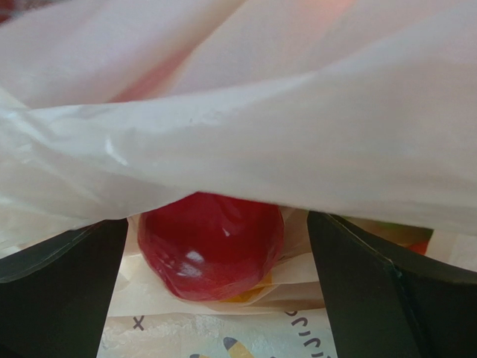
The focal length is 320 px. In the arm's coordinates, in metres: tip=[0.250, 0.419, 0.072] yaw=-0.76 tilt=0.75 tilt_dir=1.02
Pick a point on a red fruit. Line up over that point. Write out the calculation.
Red fruit: at (211, 242)
Going straight down, the gripper lands at: (216, 214)
Error right in the image ~ 0.001 m
Error up in the image ~ -0.008 m
Image right, in the arm's axes = (cos(yaw), sin(yaw)) = (cos(-0.76), sin(-0.76)) = (0.725, -0.689)
Image up, in the arm's axes = (-sin(yaw), cos(yaw)) = (0.689, 0.725)
Move = error right * image right + error up * image up = 0.001 * (0.725, -0.689) + (-0.008) * (0.689, 0.725) = (-0.005, -0.006) m
New position = tip + move = (0.250, 0.419) + (-0.005, -0.006) = (0.245, 0.413) m
Length of the move = sqrt((-0.005)**2 + (-0.006)**2) = 0.008 m
Lined up to begin with (within 0.02 m)? 0.008 < 0.02, so yes
